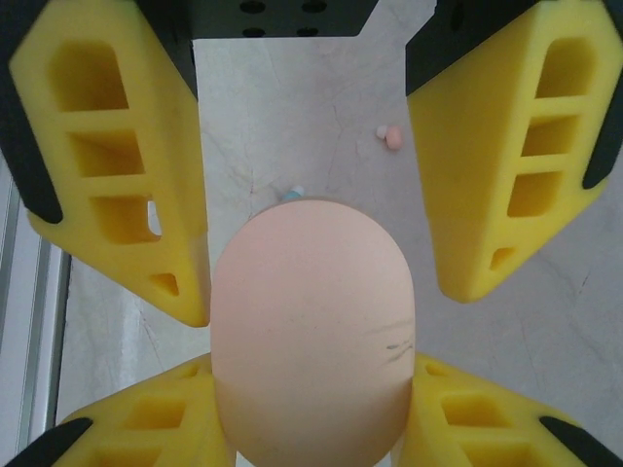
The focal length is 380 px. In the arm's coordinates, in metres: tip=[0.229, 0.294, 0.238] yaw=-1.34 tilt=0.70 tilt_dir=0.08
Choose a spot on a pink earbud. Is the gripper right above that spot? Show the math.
Pink earbud: at (392, 138)
Where the gripper would land: (313, 379)
Gap right in the picture ~ 0.101 m
Gap up in the picture ~ 0.177 m
Picture right, in the arm's axes = (cos(yaw), sin(yaw)) = (cos(-1.34), sin(-1.34)) = (0.229, -0.973)
Picture up, in the arm's axes = (-sin(yaw), cos(yaw)) = (0.973, 0.229)
Move = gap right * picture right + gap up * picture up = 0.101 * (0.229, -0.973) + 0.177 * (0.973, 0.229) = (0.195, -0.058) m
Goal = tip + move = (0.229, 0.294) + (0.195, -0.058) = (0.424, 0.236) m
Distance to move = sqrt(0.195**2 + (-0.058)**2) = 0.203 m
Lined up (within 0.02 m)? 0.203 >= 0.02, so no
